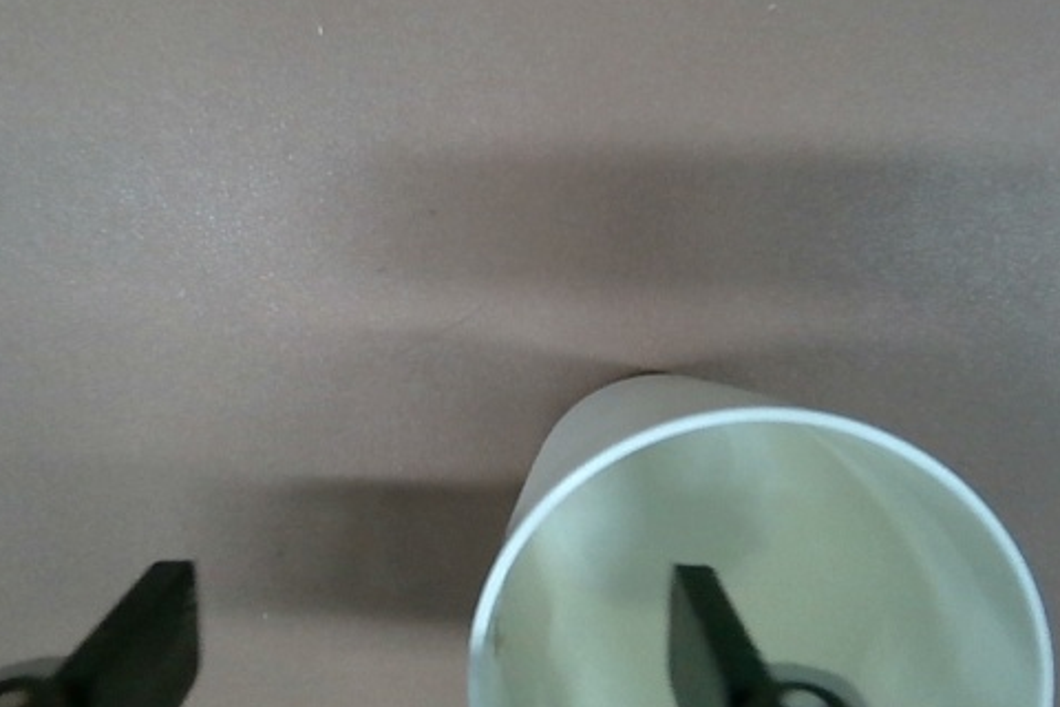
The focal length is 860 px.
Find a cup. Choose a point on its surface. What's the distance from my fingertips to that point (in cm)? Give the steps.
Where the fingertips would meet: at (432, 616), depth ≈ 16.4 cm
Cup: at (868, 571), depth ≈ 17.1 cm
Forward = object depth - fingertip depth = 17.1 - 16.4 = 0.7 cm
Right of the fingertips ≈ 8.7 cm
Down from the fingertips ≈ -0.6 cm
Total distance = √(forward² + right² + down²) = √(0.7² + 8.7² + (-0.6)²) = 8.7 cm
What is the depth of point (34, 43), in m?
0.194
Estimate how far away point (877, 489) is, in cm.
16.8
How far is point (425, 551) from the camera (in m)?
0.200
